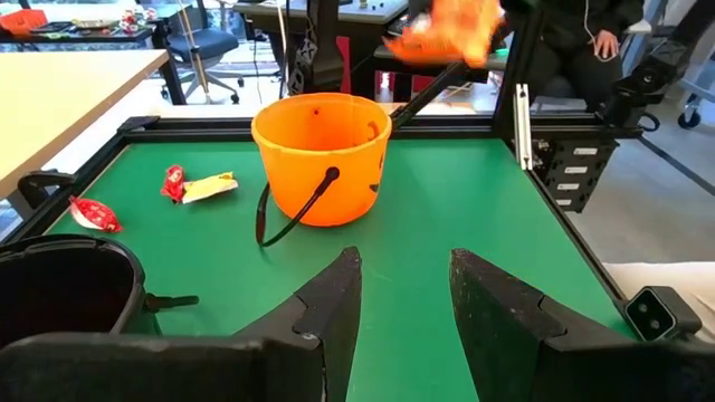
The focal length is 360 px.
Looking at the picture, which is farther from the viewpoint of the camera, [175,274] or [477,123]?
[477,123]

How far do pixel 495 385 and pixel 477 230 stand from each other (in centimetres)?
44.9

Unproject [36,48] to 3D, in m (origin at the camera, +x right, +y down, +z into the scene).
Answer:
(-1.452, -0.700, 1.604)

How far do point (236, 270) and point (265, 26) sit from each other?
32.74 inches

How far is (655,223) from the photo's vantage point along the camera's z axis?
1.798 metres

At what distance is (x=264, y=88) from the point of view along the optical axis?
3098 millimetres

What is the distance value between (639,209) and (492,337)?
7.596 ft

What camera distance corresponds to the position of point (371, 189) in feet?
1.583

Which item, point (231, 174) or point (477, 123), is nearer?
point (231, 174)

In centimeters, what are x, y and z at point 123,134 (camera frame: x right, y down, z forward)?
(-44.9, -13.3, 67.7)

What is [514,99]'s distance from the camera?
25.28 inches

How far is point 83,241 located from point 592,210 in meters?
2.139

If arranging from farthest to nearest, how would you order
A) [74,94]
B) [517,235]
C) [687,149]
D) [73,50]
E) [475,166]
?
[687,149] → [73,50] → [74,94] → [475,166] → [517,235]

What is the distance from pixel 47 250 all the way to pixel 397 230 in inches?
14.61

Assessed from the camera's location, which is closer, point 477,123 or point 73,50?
point 477,123

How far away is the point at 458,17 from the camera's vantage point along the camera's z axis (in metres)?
0.251

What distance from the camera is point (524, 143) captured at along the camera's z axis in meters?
0.626

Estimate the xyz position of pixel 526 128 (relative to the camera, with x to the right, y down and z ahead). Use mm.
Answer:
(289, -132, 626)

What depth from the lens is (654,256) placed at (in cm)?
162.1

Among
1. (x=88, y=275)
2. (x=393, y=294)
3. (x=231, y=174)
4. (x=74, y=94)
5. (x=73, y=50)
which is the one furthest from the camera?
(x=73, y=50)

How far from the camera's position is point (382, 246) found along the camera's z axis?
477mm

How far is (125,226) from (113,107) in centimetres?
45.4

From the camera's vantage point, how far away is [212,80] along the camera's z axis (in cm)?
288.6
